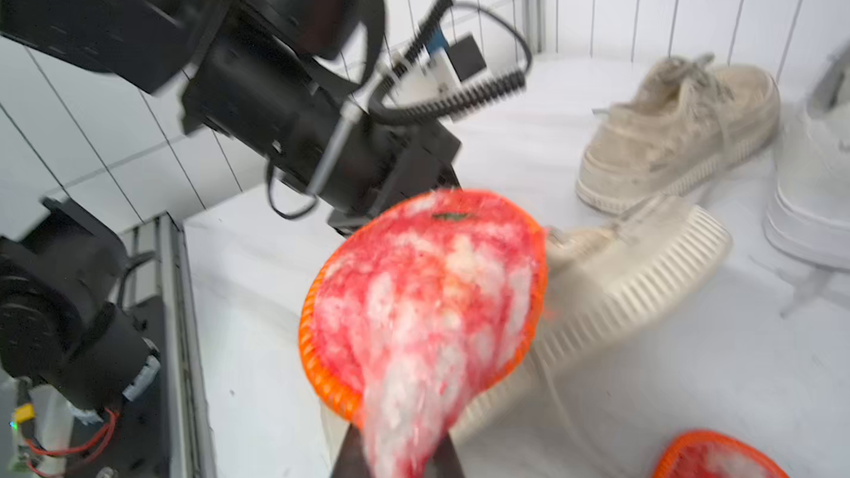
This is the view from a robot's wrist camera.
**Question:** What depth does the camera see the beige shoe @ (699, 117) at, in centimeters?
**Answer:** 37.6

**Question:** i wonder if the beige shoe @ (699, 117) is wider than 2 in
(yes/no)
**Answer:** yes

